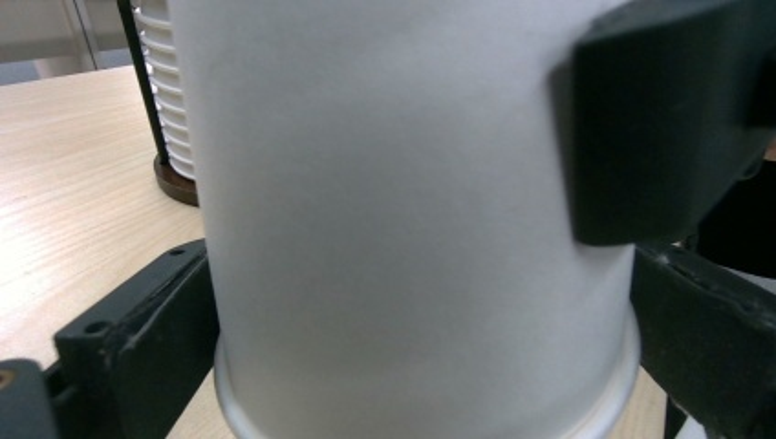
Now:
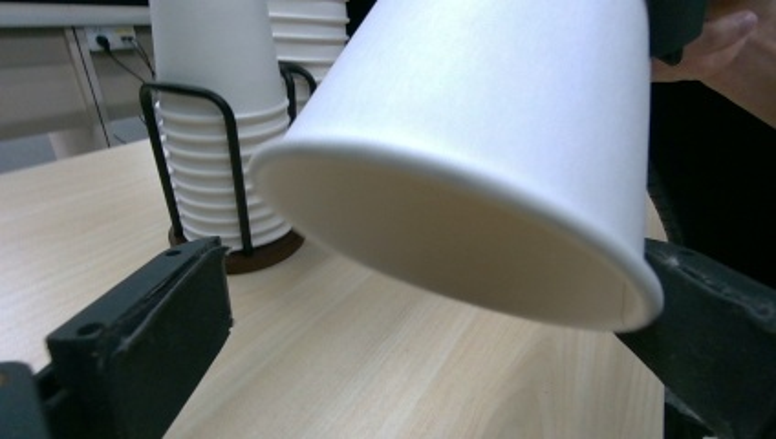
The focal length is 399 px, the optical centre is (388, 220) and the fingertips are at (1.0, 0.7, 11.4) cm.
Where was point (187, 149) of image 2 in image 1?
[171, 64]
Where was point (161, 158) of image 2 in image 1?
[144, 76]
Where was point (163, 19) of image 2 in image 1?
out of view
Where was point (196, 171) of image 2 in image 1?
[180, 89]
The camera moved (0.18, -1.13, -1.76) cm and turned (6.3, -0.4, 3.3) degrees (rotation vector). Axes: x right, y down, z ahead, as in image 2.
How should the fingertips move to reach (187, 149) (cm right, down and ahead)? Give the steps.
Match in image 1: (171, 64)
Lens distortion: small
Corrected for the turn = (171, 64) rotated by (-6.3, 0.4, -3.3) degrees = (175, 125)
Parallax in y = 125 - 149 = -24 px
Pixels from centre = 125 - 220 = -95 px
Depth = (focal length · move down - pixels from centre · move ahead) / parallax = (399 · (-1.13) - (-95) · (-1.76)) / (-24) = (-450.87 - 167.2) / (-24) = -618.07 / (-24) = 25.8 cm
Right of the camera = (x - centre x) · depth / focal length = (187 - 388) · 25.8 / 399 = -13.0 cm
Down from the camera = (y - centre y) · depth / focal length = (149 - 220) · 25.8 / 399 = -4.6 cm
From the fingertips = (right, down, depth) - fingertips = (-13.0, -4.6, 25.8) - (1.0, 0.7, 11.4) = (-14.0, -5.3, 14.4) cm
If I closed now, would that point be between the fingertips? no
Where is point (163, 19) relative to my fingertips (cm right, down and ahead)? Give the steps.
Match in image 1: out of view, so can't triangulate
Estimated depth ≈ 22.5 cm
Right of the camera ≈ -12.8 cm
Down from the camera ≈ -11.5 cm
From the fingertips = (right, down, depth) - fingertips = (-12.8, -11.5, 22.5) - (1.0, 0.7, 11.4) = (-13.8, -12.2, 11.1) cm
If I closed now, would that point be between the fingertips? no
